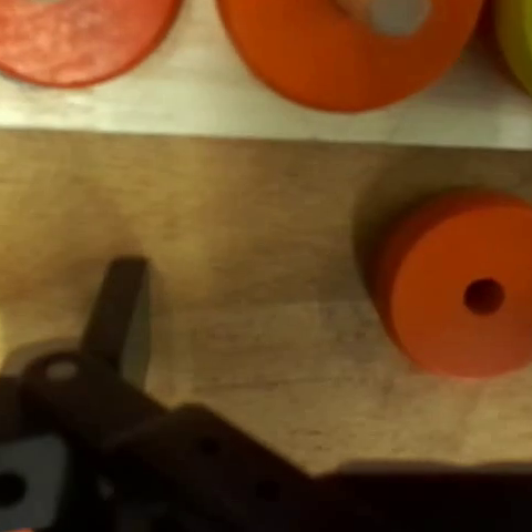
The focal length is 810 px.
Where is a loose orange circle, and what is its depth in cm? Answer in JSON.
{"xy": [444, 285], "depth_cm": 14.8}
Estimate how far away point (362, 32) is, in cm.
11.2
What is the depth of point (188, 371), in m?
0.163
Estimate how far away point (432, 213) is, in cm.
14.8
